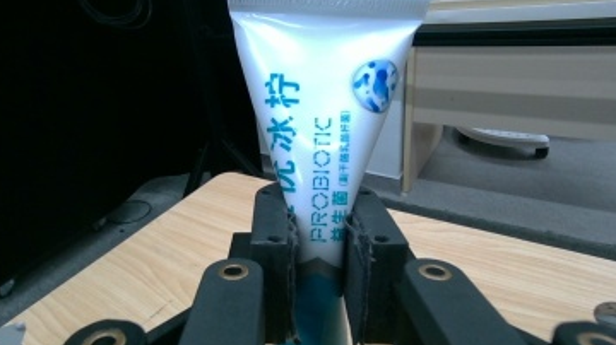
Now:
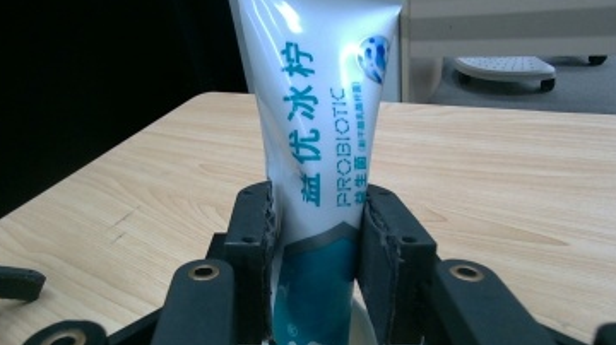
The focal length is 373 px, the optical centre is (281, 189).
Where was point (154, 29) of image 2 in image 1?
[174, 76]
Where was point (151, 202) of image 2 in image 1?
[181, 297]
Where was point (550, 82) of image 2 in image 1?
[544, 151]
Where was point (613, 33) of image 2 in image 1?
[600, 121]
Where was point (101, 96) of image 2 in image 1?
[118, 136]
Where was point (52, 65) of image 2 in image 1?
[76, 107]
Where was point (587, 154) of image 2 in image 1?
[558, 295]
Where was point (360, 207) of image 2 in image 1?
on the gripper
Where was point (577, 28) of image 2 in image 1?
[568, 113]
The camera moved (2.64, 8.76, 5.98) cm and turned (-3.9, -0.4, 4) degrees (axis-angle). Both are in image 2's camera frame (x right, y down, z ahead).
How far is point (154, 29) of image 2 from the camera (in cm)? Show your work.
Same point in image 1: (174, 76)
Lens distortion: small
Corrected for the turn = (174, 76) rotated by (3.9, 0.4, -4) degrees = (166, 56)
Parallax in y = 56 − 29 = 27 px
Pixels from centre = 56 − 189 = -133 px
Depth = (focal length × move down − pixels from centre × move ahead) ÷ parallax = (373 × 8.76 − (-133) × 5.98) ÷ 27 = (3267.48 − (-795.34)) ÷ 27 = 4062.82 ÷ 27 = 150.5 cm
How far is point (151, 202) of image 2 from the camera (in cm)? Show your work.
Same point in image 1: (181, 297)
Lens distortion: small
Corrected for the turn = (181, 297) rotated by (3.9, 0.4, -4) degrees = (192, 276)
Parallax in y = 276 − 202 = 74 px
Pixels from centre = 276 − 189 = 87 px
Depth = (focal length × move down − pixels from centre × move ahead) ÷ parallax = (373 × 8.76 − 87 × 5.98) ÷ 74 = (3267.48 − 520.26) ÷ 74 = 2747.22 ÷ 74 = 37.1 cm
